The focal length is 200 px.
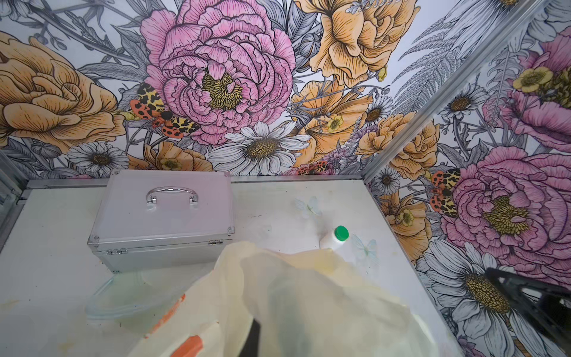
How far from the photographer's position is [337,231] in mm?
592

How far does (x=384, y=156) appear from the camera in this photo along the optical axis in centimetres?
89.3

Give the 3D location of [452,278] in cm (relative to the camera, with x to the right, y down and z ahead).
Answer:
(59.3, 33.8, 68.2)

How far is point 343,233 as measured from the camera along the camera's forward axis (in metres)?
0.594

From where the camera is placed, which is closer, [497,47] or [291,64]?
[291,64]

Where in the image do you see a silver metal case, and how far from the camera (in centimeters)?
(160, 216), 40.5 centimeters

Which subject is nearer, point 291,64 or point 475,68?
point 291,64

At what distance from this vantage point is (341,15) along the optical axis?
17.21 inches

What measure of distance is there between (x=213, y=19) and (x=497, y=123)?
79.5cm

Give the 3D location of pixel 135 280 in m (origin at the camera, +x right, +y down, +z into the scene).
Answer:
(-0.327, 0.233, 0.461)

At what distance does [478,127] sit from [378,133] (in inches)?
11.05

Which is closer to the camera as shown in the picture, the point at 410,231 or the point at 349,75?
the point at 349,75

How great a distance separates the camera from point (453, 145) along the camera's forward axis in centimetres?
67.4

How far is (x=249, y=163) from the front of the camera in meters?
0.711

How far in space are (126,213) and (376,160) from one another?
0.923m

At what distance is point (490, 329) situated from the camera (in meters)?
0.597

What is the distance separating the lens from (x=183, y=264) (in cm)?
50.1

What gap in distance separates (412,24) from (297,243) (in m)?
0.635

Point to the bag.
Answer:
(309, 303)
